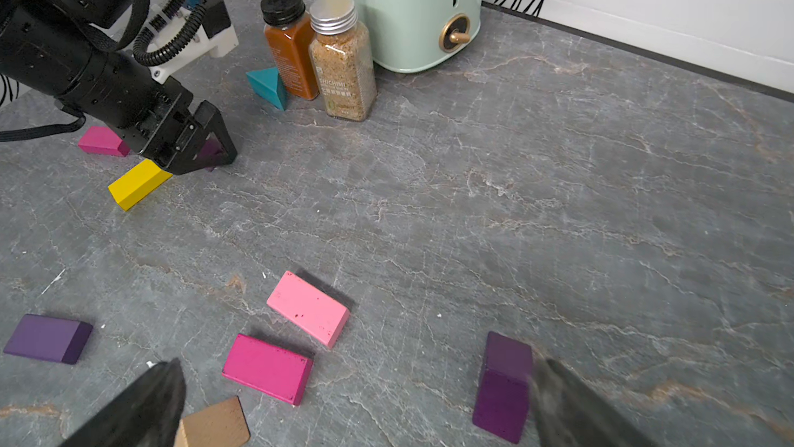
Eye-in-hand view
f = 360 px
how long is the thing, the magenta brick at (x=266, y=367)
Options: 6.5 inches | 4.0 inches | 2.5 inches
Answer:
2.5 inches
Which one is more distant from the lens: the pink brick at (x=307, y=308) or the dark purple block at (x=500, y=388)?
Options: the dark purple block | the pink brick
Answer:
the pink brick
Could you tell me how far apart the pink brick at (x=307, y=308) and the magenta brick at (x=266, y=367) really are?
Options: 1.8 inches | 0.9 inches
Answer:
1.8 inches
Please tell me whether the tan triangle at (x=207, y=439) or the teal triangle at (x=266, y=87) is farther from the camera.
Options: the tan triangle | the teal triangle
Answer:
the teal triangle
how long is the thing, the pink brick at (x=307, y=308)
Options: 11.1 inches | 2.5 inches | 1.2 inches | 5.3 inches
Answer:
2.5 inches
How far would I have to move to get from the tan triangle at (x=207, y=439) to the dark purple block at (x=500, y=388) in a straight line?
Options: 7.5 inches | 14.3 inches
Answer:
7.5 inches
